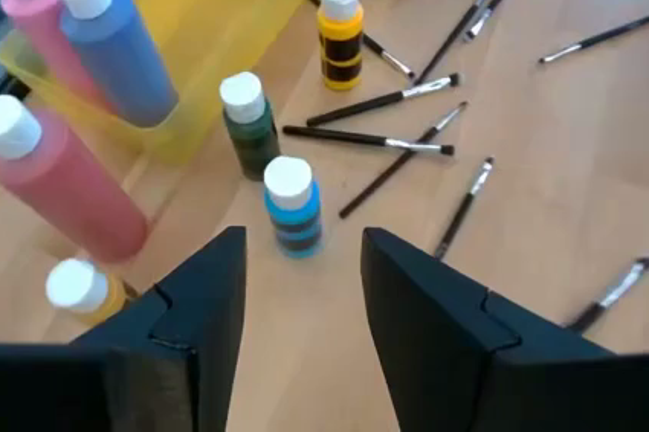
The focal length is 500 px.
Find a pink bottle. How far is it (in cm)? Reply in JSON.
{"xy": [35, 157], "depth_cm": 26.2}
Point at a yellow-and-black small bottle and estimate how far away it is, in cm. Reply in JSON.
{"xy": [341, 12], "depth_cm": 35.0}
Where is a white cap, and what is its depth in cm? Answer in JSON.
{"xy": [5, 127], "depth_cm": 24.5}
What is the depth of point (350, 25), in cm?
36.0
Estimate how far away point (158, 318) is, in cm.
6.5
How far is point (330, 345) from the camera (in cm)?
32.3
